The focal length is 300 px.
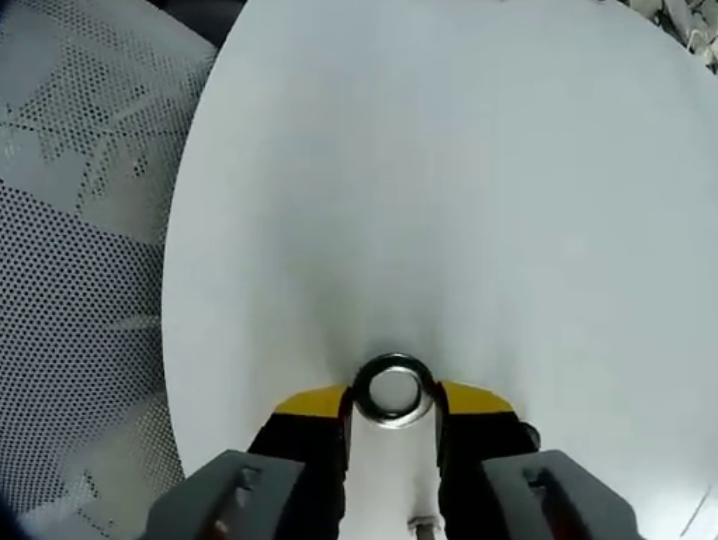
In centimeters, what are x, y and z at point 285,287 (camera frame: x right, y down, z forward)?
(-3.4, 0.8, 13.5)

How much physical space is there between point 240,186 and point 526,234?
0.146 metres

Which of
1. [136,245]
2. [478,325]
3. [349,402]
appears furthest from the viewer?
[136,245]

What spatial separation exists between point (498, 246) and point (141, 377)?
23.2 centimetres

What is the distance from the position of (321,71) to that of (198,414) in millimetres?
207

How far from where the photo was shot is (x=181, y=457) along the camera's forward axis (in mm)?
132

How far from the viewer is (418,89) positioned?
0.455 feet

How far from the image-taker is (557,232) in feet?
0.418

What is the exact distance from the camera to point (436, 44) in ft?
0.461

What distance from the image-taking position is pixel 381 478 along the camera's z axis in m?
0.125

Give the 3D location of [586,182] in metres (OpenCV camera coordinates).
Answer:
(0.129, -0.049, 0.127)

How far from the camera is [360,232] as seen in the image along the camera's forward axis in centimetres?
13.5

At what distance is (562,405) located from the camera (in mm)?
120

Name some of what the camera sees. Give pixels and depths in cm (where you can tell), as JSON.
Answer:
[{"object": "metal washer", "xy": [394, 363], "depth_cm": 12.5}, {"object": "white table", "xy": [474, 173], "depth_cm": 13.3}, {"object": "mesh chair", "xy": [52, 201]}]

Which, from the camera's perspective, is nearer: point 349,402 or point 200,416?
point 349,402

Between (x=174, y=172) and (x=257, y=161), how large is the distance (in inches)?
3.04

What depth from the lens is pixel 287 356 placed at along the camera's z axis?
0.133m

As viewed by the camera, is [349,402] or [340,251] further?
[340,251]
